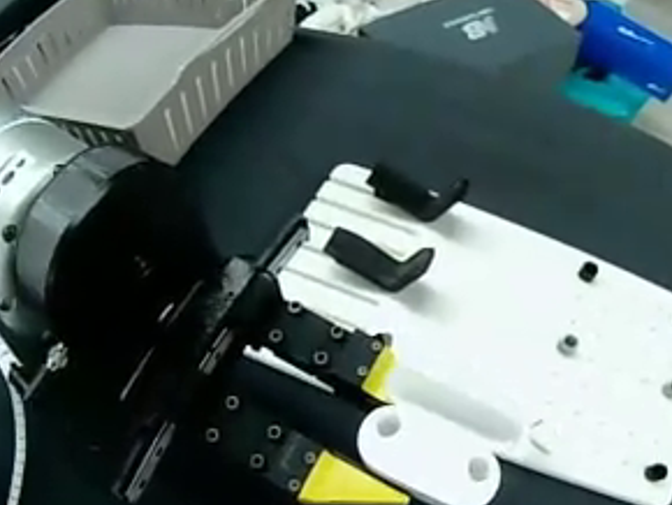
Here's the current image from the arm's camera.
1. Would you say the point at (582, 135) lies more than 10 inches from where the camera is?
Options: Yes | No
Yes
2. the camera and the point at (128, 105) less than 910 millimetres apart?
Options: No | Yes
Yes
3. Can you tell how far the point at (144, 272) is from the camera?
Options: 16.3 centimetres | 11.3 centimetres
16.3 centimetres
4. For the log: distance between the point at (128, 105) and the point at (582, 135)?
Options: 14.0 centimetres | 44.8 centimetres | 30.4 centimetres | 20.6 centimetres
44.8 centimetres
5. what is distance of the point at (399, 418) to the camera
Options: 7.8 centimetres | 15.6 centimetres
15.6 centimetres
